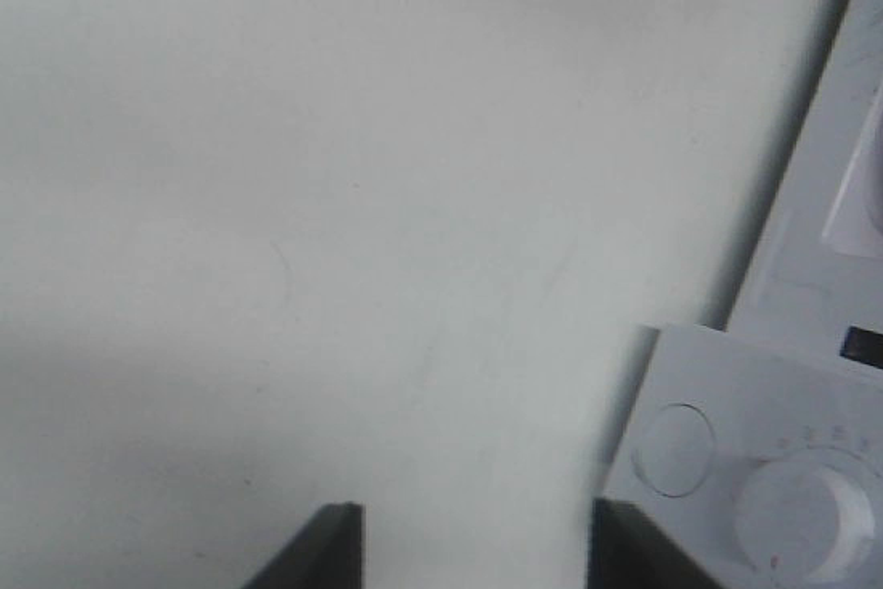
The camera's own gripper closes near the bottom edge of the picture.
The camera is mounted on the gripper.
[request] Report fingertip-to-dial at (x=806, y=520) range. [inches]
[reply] 6.2
